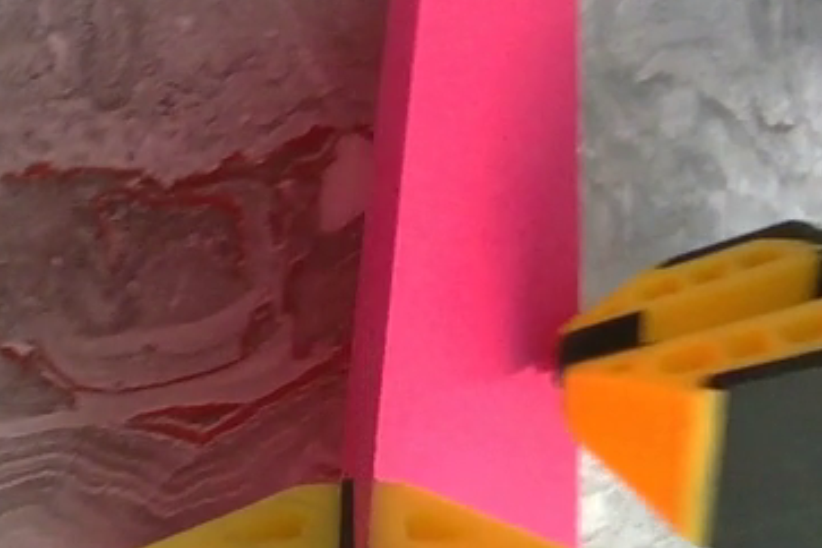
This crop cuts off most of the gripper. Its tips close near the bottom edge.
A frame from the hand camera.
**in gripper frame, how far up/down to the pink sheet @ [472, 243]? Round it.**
down: 0.02 meters

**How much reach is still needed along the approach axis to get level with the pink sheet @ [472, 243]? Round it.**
0.10 meters

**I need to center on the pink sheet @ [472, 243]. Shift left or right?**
right

